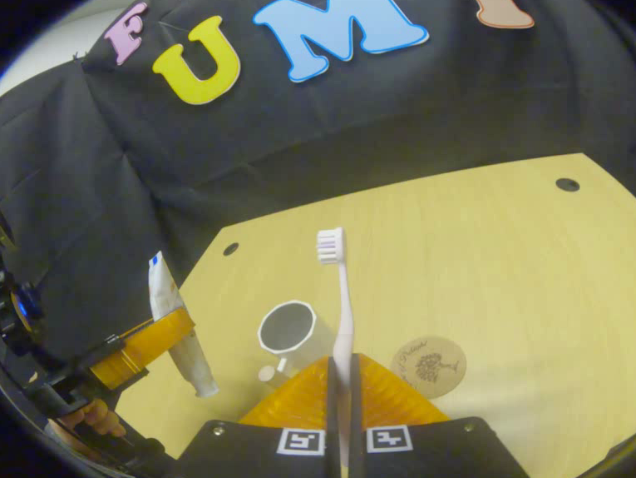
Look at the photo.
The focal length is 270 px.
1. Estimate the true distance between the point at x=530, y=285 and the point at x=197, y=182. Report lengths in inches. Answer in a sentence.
The point at x=197, y=182 lies at a distance from the point at x=530, y=285 of about 38.8 in.
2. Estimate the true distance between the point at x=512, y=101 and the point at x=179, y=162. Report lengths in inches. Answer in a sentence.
The point at x=179, y=162 lies at a distance from the point at x=512, y=101 of about 40.0 in.
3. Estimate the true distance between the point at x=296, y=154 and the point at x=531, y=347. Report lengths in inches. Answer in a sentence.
The point at x=531, y=347 lies at a distance from the point at x=296, y=154 of about 28.3 in.
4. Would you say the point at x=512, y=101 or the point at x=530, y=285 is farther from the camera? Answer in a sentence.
Depth comparison of the point at x=512, y=101 and the point at x=530, y=285: the farther is the point at x=512, y=101.
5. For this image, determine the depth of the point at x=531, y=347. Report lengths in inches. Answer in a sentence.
From the viewpoint of this photo, the point at x=531, y=347 is 8.1 in away.
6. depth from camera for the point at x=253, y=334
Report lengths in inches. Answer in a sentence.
The point at x=253, y=334 has a depth from the camera of 16.9 in.
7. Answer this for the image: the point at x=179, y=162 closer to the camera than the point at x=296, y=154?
no
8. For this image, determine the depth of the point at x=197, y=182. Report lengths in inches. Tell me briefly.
The point at x=197, y=182 is at a depth of 34.5 in.
